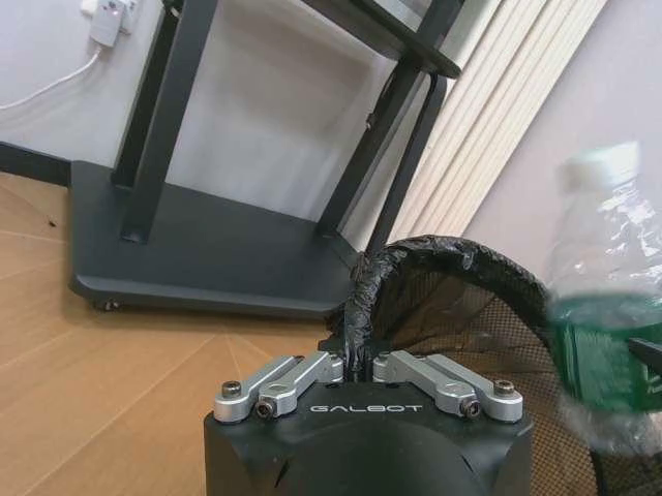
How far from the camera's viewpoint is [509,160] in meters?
1.250

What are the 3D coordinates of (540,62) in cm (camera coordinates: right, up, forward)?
(55.2, 50.9, 107.4)

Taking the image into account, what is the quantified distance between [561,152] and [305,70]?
2.426ft

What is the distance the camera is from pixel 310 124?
3.449 ft

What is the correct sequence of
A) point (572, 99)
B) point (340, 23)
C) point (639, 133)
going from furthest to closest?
point (572, 99) → point (639, 133) → point (340, 23)

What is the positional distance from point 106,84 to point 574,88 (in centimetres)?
118.2

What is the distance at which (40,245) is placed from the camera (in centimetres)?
67.8

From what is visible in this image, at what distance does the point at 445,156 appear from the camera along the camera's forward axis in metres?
1.106

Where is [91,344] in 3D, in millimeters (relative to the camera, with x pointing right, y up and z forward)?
(-334, -126, 557)

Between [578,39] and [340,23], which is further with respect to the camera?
[578,39]

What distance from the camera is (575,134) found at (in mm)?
1109

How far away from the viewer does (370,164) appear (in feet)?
3.433

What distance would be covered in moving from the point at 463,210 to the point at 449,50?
0.460m

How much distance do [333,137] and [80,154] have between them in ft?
1.968

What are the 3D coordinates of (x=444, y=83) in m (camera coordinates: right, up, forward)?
(0.240, 0.368, 0.875)

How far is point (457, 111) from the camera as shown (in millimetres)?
1046

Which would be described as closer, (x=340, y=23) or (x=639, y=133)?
(x=340, y=23)

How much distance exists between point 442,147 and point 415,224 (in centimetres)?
23.8

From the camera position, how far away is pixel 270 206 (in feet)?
3.713

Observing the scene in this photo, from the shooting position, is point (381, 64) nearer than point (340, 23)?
No

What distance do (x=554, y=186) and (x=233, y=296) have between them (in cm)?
94.2

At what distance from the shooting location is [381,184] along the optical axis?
1.118m

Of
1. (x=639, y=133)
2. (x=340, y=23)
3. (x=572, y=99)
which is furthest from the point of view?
(x=572, y=99)
